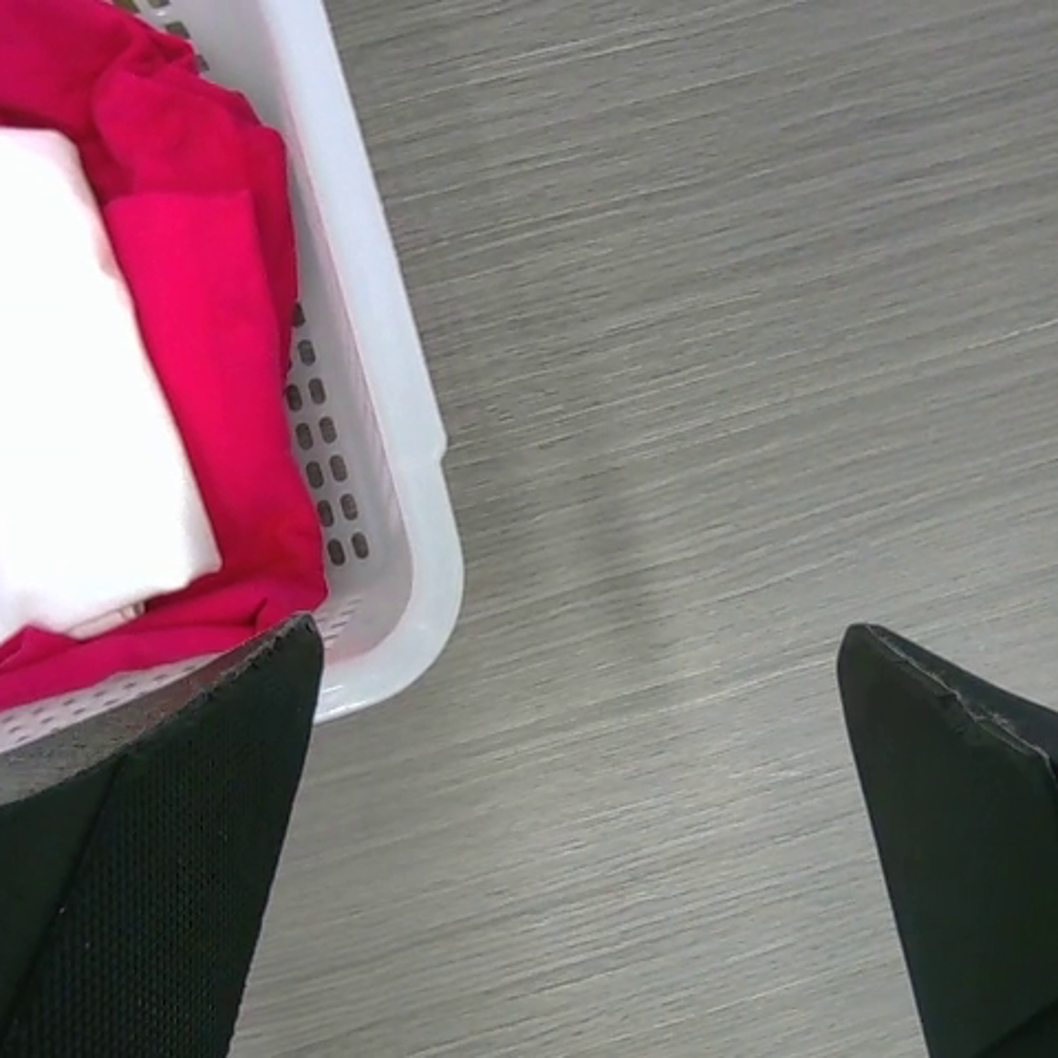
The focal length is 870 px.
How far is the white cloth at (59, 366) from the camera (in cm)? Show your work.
Real span: about 16.7 cm
Endpoints: (59, 135), (59, 631)
Apparent span = 631 - 135 = 496 px
Depth = focal length * real span / apparent span = 870 * 16.7 / 496 = 29.3 cm
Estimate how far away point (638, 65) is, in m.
0.353
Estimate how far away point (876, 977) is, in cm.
33.9
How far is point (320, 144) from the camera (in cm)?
24.1
